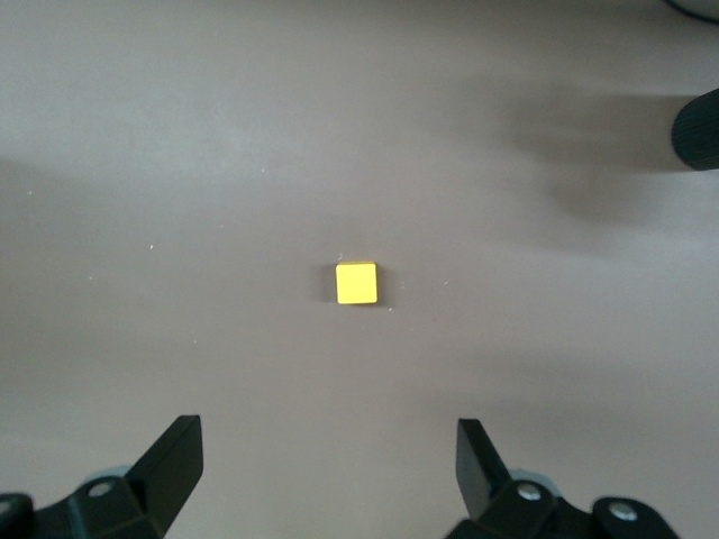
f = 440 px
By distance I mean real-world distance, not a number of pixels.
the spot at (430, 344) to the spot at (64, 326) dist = 529 mm
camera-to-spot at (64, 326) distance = 627 mm
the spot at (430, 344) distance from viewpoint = 604 mm
